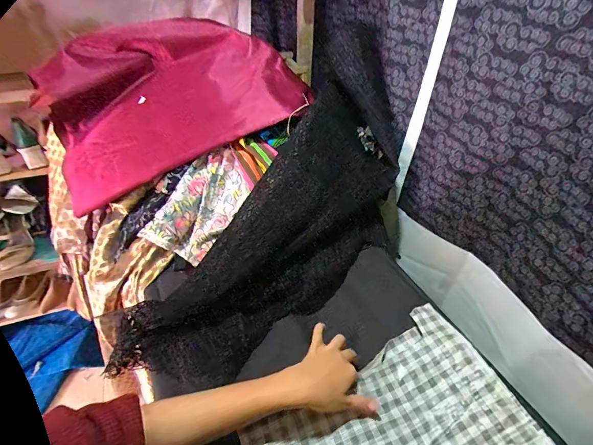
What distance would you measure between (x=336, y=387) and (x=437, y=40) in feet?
2.109

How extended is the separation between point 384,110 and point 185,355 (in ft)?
2.147

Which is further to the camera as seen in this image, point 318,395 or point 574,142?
point 574,142

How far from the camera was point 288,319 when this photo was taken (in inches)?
21.35

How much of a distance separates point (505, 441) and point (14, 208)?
1.347m

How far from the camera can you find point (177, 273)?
1.974ft

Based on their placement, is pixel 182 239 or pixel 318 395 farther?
pixel 182 239

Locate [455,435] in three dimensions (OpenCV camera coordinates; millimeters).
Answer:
(214, 287, 422)

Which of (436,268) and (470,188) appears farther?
(436,268)

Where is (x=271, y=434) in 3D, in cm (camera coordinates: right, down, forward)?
(-3.2, 27.3, 40.3)

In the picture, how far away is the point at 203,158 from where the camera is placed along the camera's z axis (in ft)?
2.037

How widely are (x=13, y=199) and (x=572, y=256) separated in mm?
1451

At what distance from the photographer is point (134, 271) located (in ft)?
1.969

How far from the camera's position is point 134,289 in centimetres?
60.2

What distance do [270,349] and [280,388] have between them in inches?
4.96

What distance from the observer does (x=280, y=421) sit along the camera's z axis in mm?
415

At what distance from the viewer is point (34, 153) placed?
35.50 inches

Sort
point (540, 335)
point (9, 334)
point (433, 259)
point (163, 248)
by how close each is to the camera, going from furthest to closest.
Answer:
point (9, 334) → point (433, 259) → point (540, 335) → point (163, 248)

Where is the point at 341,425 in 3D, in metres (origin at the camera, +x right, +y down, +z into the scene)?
(0.060, 0.272, 0.419)

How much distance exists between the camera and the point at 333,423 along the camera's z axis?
1.378 ft

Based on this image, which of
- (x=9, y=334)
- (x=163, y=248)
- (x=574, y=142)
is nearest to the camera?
(x=574, y=142)

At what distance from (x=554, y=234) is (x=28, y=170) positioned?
128.9 cm

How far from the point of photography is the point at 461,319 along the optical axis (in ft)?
2.632
